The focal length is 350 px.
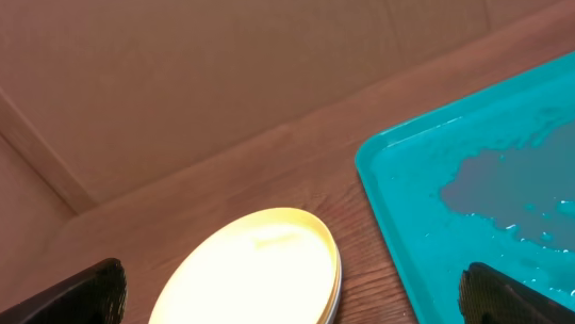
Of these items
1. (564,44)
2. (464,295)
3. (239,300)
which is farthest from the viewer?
(564,44)

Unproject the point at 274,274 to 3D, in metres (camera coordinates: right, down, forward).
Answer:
(-0.012, 0.105, 0.325)

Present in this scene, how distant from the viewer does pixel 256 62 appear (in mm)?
570

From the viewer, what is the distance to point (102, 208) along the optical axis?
67.5 cm

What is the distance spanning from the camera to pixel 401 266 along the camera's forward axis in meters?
0.268

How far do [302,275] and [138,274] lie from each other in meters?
0.241

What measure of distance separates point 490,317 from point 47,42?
675 mm

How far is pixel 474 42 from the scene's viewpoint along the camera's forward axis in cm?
53.8

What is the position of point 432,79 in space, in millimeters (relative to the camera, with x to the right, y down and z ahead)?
(215, -122, 503)

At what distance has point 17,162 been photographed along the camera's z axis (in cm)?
66.7

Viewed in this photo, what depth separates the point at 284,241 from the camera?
1.151 ft

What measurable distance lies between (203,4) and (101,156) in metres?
0.344

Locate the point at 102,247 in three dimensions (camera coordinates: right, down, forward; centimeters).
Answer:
(-28.5, 13.2, 53.8)

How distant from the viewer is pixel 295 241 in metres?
0.343

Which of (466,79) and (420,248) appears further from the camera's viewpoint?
(466,79)

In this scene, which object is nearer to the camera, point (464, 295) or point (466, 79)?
point (464, 295)

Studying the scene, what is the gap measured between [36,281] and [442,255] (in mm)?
593

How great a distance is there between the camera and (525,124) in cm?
33.9

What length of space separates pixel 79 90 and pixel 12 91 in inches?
4.51

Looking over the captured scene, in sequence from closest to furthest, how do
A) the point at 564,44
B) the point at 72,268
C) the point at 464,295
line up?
the point at 464,295, the point at 564,44, the point at 72,268

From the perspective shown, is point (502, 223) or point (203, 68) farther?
point (203, 68)

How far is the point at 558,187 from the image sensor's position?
0.268 m

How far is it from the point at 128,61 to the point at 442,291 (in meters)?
0.553
